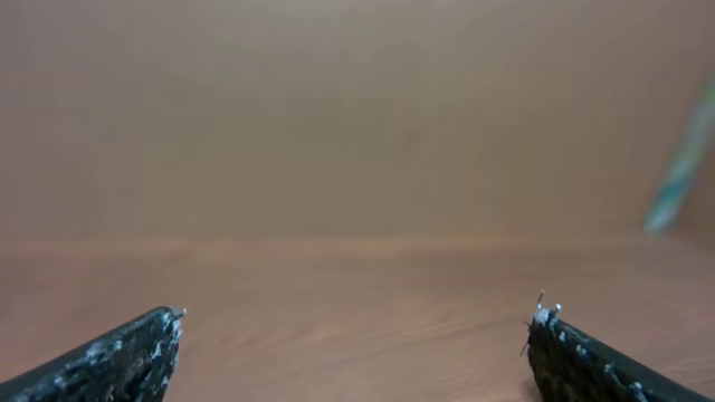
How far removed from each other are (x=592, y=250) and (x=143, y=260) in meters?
0.820

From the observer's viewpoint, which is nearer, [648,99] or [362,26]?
[362,26]

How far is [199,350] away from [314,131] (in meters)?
0.370

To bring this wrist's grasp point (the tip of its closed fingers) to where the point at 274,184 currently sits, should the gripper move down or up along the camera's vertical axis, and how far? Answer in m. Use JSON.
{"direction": "up", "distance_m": 0.062}

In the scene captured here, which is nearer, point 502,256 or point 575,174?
point 502,256

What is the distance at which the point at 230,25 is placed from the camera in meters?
0.521

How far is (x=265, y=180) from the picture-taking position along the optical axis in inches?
24.01

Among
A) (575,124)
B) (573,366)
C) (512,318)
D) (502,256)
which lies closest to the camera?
(573,366)

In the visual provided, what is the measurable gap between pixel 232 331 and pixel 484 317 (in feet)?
1.040

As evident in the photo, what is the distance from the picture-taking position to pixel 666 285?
2.070ft

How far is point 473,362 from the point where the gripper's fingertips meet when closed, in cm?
36.0

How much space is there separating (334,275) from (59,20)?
496 mm

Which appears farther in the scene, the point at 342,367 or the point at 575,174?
the point at 575,174

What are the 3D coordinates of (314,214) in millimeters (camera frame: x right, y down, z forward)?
(-79, 24, 655)

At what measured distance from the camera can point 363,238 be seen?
0.670 metres

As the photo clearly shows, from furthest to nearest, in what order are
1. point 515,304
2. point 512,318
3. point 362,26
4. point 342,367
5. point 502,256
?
point 502,256 > point 362,26 > point 515,304 > point 512,318 > point 342,367

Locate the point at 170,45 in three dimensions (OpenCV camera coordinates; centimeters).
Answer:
(-26.5, -22.1, 50.8)

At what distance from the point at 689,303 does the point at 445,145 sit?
471mm

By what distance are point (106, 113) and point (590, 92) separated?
870 millimetres

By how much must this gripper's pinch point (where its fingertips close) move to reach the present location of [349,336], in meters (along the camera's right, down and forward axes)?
(-0.010, 0.121, 0.320)

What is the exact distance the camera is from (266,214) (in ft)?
2.067

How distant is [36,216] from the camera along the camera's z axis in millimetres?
531

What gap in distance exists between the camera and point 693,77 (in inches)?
31.53

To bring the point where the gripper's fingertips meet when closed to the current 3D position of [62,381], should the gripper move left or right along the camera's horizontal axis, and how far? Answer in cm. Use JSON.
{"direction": "left", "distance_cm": 4.8}

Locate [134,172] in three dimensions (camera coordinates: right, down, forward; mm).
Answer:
(-341, -44, 549)

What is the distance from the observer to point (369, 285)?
1.715 feet

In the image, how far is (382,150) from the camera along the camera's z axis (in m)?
0.652
